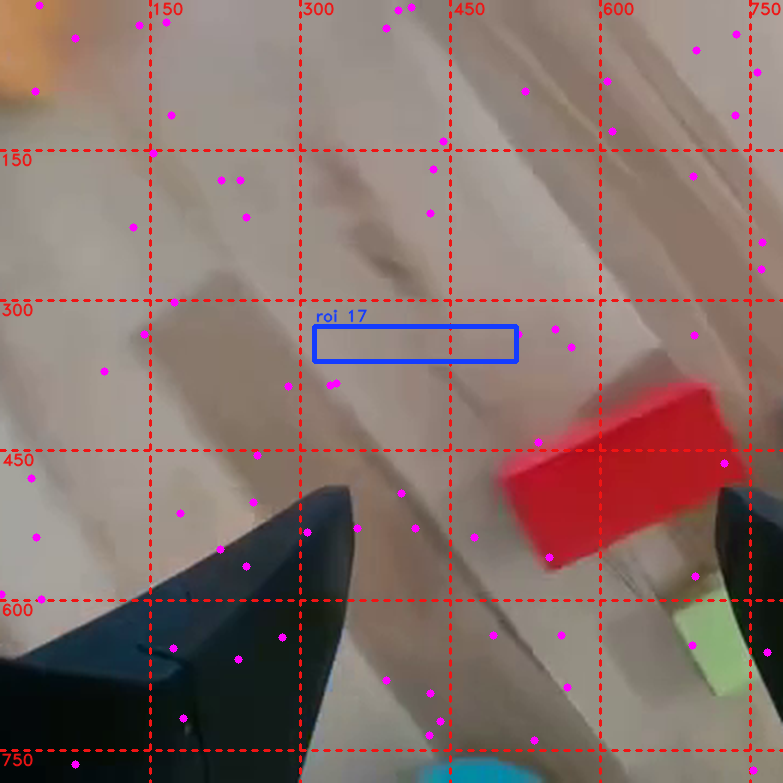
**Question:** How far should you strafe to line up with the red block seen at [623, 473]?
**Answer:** right 2.7 cm

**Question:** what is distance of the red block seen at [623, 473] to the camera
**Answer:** 18.0 cm

